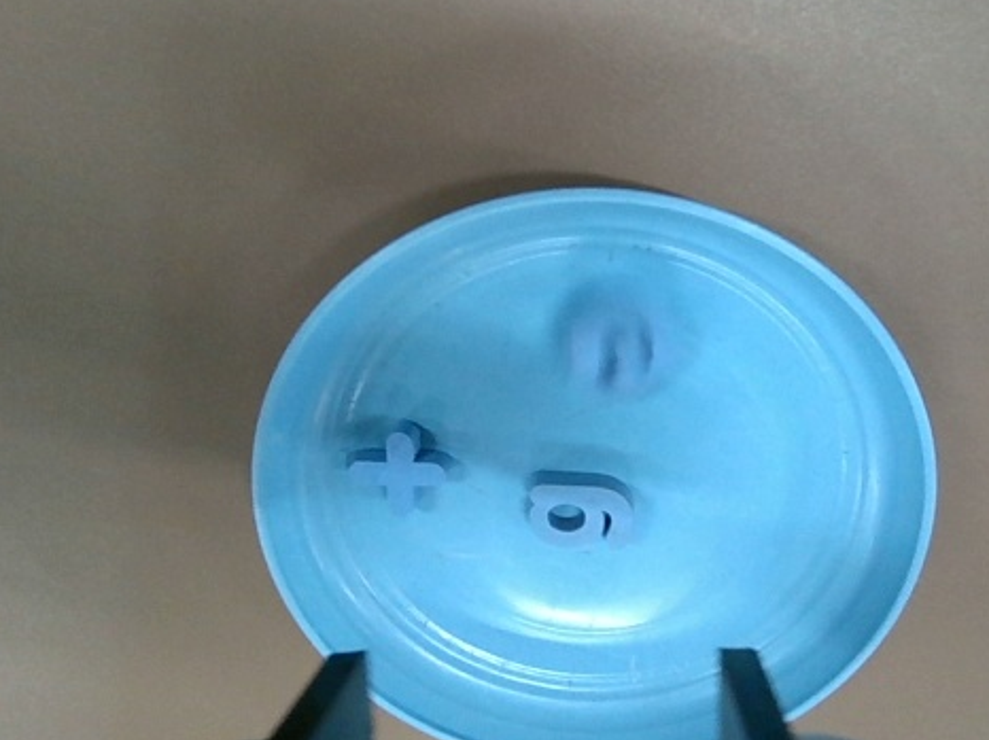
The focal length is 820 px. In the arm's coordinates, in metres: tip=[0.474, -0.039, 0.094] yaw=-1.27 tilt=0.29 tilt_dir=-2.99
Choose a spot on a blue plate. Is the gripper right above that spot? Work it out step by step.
Blue plate: pixel (588, 437)
Going straight down, the gripper lands at: (571, 453)
Gap right in the picture ≈ 0.006 m
Gap up in the picture ≈ 0.005 m
Picture right, in the arm's axes = (cos(yaw), sin(yaw)) = (cos(-1.27), sin(-1.27)) = (0.296, -0.955)
Picture up, in the arm's axes = (-sin(yaw), cos(yaw)) = (0.955, 0.296)
Move = gap right × picture right + gap up × picture up = 0.006 × (0.296, -0.955) + 0.005 × (0.955, 0.296) = (0.007, -0.004) m
Goal = tip + move = (0.474, -0.039) + (0.007, -0.004) = (0.481, -0.043) m
Length of the move = √(0.007² + (-0.004)²) = 0.008 m
Lined up (within 0.02 m)? 0.008 < 0.02, so yes
